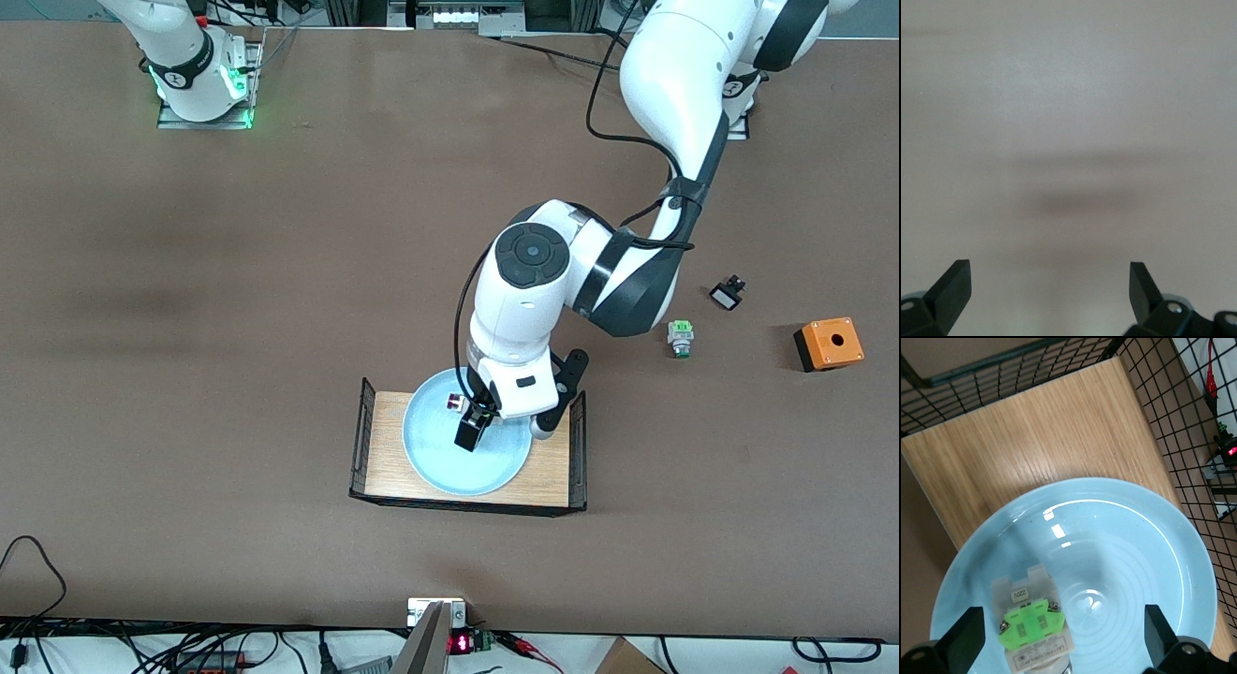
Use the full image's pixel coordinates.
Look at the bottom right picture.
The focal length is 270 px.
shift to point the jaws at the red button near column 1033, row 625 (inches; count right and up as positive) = -0.7, -0.1
